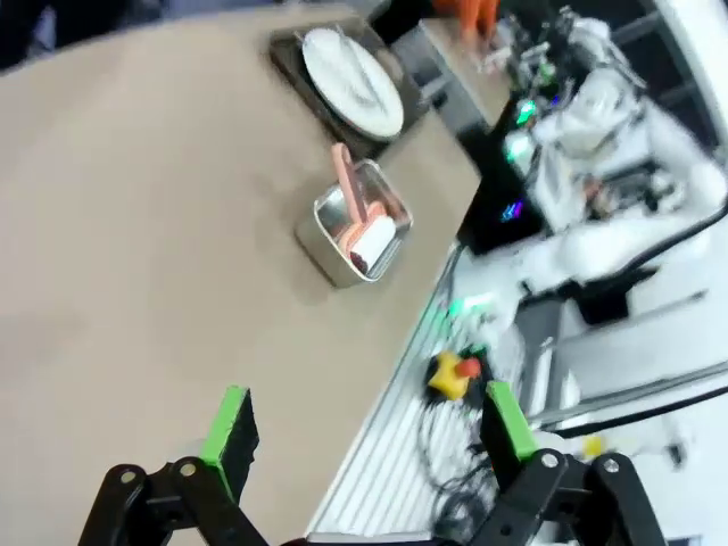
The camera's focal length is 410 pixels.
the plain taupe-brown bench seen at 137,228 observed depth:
372 mm
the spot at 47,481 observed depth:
239 mm
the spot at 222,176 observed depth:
468 mm
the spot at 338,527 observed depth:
575 mm
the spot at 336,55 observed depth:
724 mm
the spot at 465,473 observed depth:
824 mm
